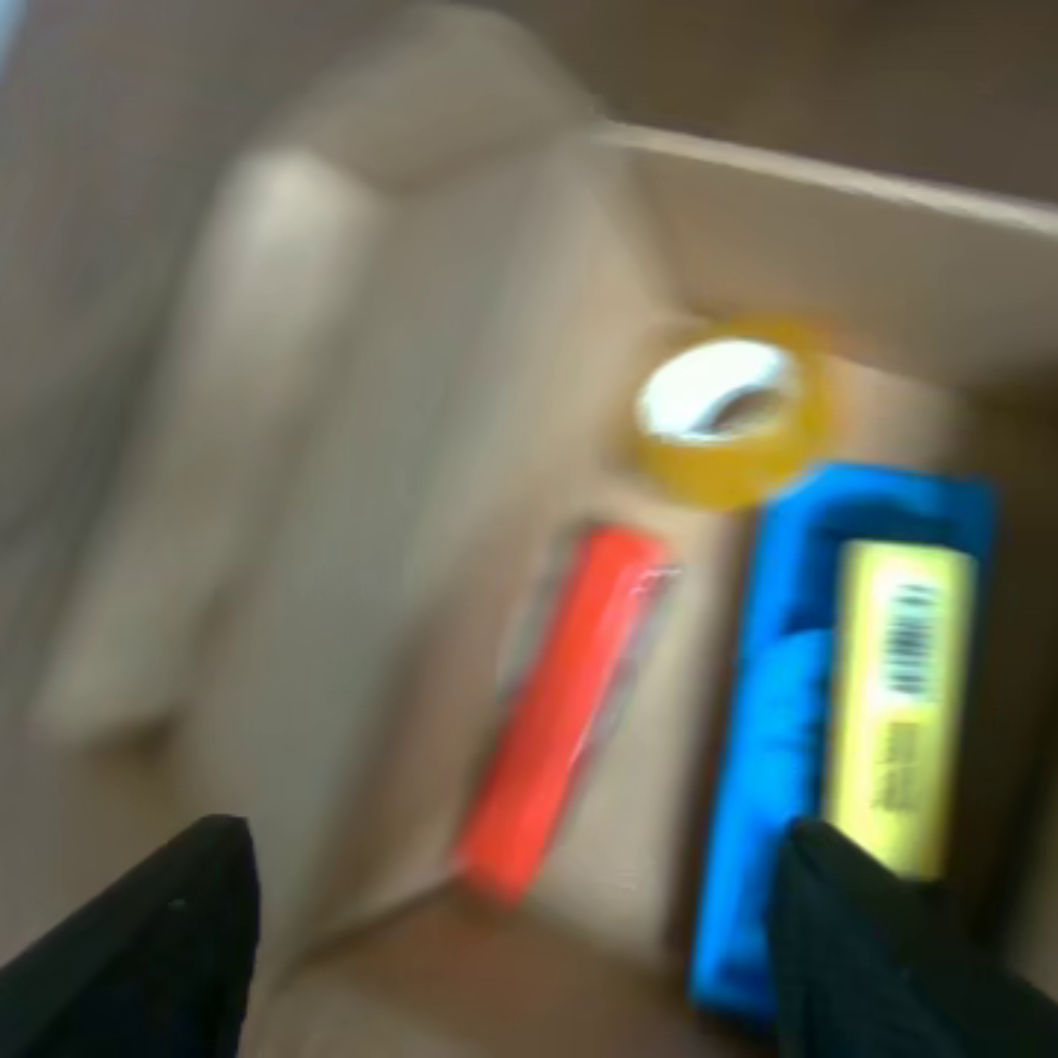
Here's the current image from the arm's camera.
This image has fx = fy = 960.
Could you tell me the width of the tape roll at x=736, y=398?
5.2 centimetres
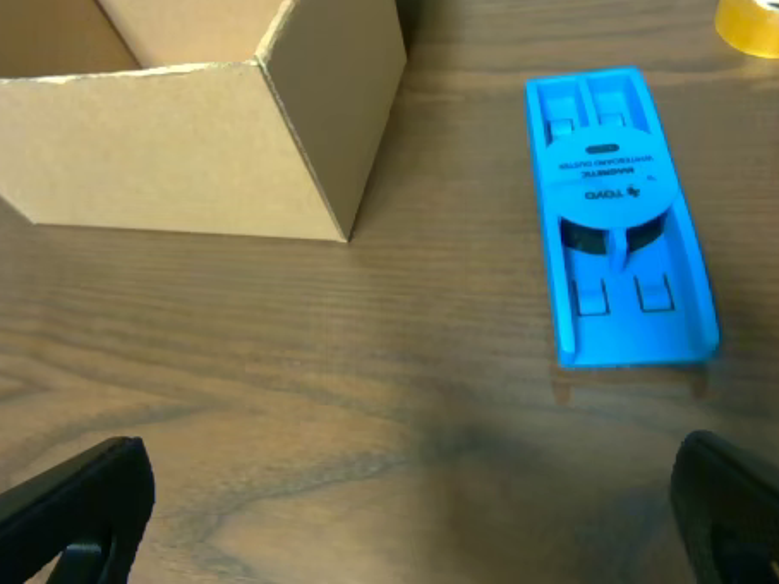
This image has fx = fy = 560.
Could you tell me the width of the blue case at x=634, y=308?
5.3 centimetres
